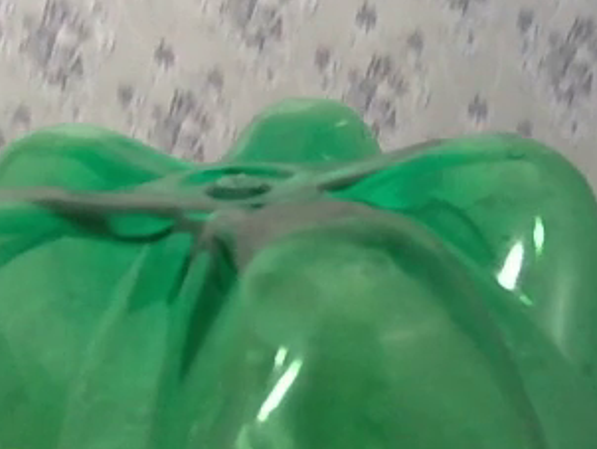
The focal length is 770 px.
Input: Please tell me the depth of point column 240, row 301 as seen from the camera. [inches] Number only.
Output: 2.3
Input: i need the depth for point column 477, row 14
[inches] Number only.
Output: 17.4
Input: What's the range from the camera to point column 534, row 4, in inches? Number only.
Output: 17.4
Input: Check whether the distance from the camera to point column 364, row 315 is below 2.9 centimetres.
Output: no
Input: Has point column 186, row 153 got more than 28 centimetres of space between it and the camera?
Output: yes
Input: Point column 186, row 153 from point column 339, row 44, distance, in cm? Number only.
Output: 11.0
